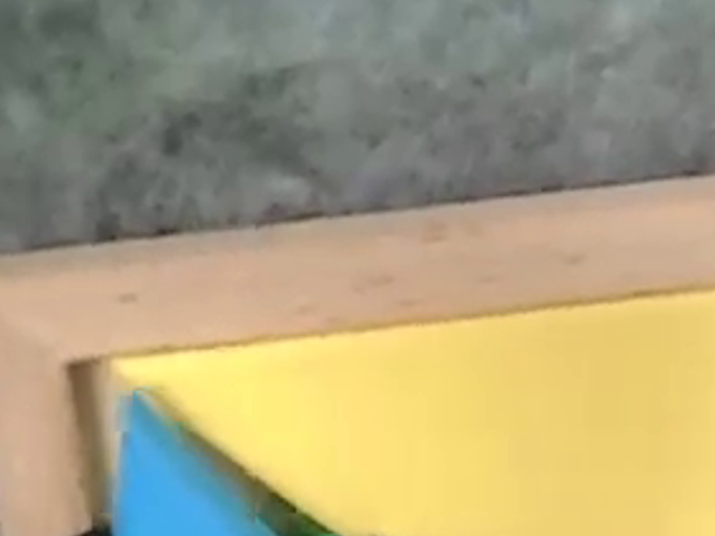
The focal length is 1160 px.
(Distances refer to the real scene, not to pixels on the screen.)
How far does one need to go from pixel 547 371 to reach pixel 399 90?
0.111ft

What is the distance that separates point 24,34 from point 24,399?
1.41 inches

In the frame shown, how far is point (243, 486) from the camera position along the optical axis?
0.123 metres

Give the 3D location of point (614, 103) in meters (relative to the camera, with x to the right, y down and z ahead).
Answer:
(0.026, -0.017, 0.127)

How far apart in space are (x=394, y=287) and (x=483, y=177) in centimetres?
1.6

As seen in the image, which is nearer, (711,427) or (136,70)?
(136,70)

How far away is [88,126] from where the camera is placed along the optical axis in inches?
4.44

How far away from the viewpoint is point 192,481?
11.0cm

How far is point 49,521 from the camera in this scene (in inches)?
4.71

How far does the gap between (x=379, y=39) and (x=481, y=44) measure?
0.035 feet

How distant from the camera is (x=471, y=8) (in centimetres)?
12.0

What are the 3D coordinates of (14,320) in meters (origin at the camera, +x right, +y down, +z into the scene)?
(-0.034, 0.005, 0.111)

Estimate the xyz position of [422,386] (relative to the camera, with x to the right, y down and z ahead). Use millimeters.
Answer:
(7, 13, 124)

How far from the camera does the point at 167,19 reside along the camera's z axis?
4.41 inches

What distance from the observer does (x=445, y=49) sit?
12.1cm

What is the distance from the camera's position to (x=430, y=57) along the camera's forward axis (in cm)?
12.0

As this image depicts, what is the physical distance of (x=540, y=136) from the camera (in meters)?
0.126

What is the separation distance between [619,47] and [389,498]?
53 mm

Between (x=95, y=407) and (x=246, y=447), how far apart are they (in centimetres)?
1.7

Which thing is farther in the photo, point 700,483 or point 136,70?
point 700,483

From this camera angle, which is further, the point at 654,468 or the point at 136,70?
the point at 654,468
